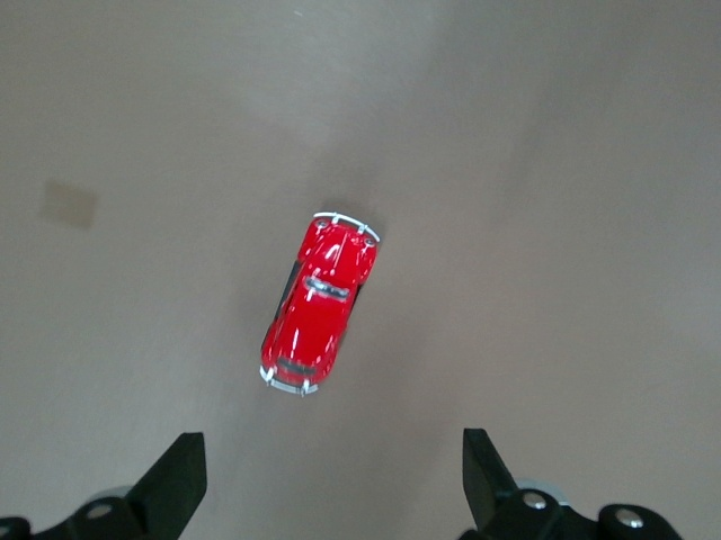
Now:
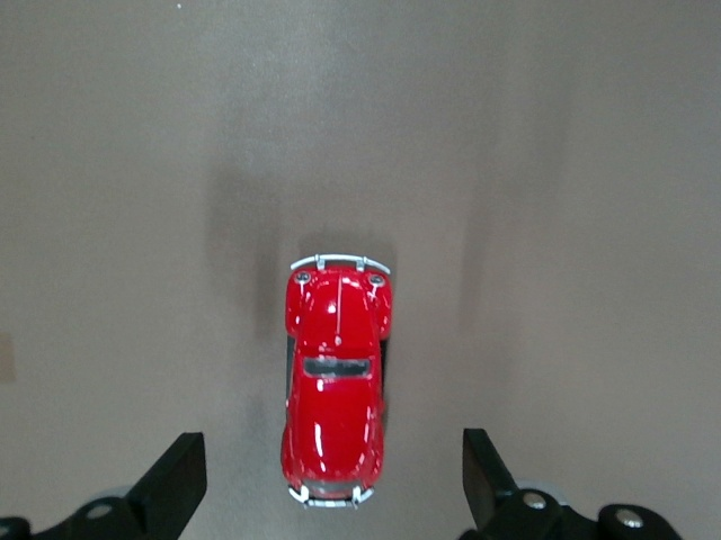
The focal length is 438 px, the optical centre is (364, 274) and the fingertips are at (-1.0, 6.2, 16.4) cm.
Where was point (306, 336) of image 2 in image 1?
[312, 263]
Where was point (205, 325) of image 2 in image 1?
[239, 235]
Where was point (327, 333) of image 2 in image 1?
[326, 265]
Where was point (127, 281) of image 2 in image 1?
[193, 186]
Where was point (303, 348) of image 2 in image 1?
[308, 270]
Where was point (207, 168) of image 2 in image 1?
[277, 127]
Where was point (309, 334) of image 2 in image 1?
[314, 262]
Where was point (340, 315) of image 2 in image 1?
[339, 257]
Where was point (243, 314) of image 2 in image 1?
[269, 236]
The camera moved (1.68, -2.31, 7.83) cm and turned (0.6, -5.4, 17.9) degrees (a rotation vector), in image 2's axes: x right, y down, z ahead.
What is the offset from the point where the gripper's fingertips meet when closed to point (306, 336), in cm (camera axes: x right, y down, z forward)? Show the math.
Match in image 1: (312, 263)
Lens distortion: small
Corrected for the turn = (312, 263) rotated by (-0.6, 5.4, -17.9) degrees = (353, 278)
Parallax in y = 278 - 336 = -58 px
Pixels from centre = 278 - 274 = 4 px
Depth = (focal length × move down - pixels from centre × move ahead) / parallax = (438 × (-2.31) - 4 × 7.83) / (-58) = (-1011.78 - 31.32) / (-58) = -1043.1 / (-58) = 18.0 cm
Right of the camera = (x - centre x) × depth / focal length = (306 - 364) × 18.0 / 438 = -2.4 cm
Down from the camera = (y - centre y) × depth / focal length = (336 - 274) × 18.0 / 438 = 2.5 cm
From the fingertips = (right, down, depth) - fingertips = (-2.4, 2.5, 18.0) - (-1.0, 6.2, 16.4) = (-1.4, -3.7, 1.6) cm
Between the fingers? no
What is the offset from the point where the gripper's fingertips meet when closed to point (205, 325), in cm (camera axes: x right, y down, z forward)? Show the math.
Match in image 1: (239, 235)
Lens distortion: small
Corrected for the turn = (239, 235) rotated by (-0.6, 5.4, -17.9) degrees = (277, 273)
Parallax in x = 277 - 205 = 72 px
Pixels from centre = 277 - 364 = -87 px
Depth = (focal length × move right - pixels from centre × move ahead) / parallax = (438 × 1.68 - (-87) × 7.83) / 72 = (735.84 - (-681.21)) / 72 = 1417.05 / 72 = 19.7 cm
Right of the camera = (x - centre x) × depth / focal length = (205 - 364) × 19.7 / 438 = -7.2 cm
Down from the camera = (y - centre y) × depth / focal length = (325 - 274) × 19.7 / 438 = 2.3 cm
From the fingertips = (right, down, depth) - fingertips = (-7.2, 2.3, 19.7) - (-1.0, 6.2, 16.4) = (-6.2, -3.9, 3.3) cm
Between the fingers? no
